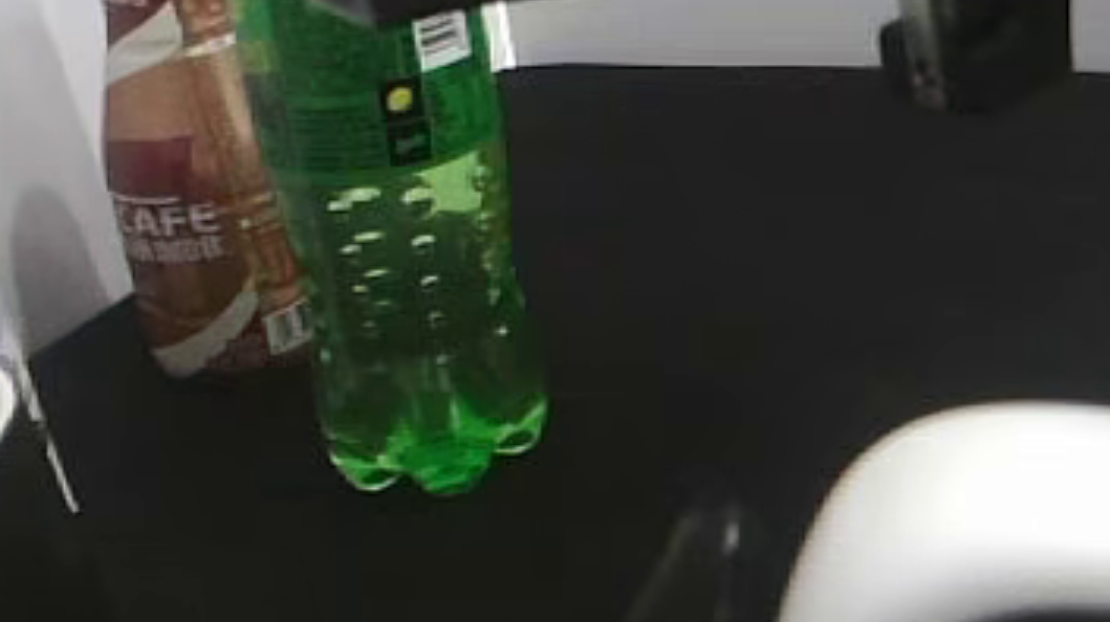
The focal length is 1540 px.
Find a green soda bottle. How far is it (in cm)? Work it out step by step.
Position in the image: (404, 174)
Edges: (279, 197), (503, 149)
Apparent size = √((503 − 279)² + (197 − 149)²) = 229 px
Actual size ≈ 5.7 cm
Depth = focal length × actual size / apparent size = 1540 × 5.7 / 229 = 38.3 cm
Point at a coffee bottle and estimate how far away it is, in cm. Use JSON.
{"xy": [183, 127], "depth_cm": 45.1}
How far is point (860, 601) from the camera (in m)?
0.085
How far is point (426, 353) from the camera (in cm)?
40.1
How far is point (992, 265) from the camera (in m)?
0.506
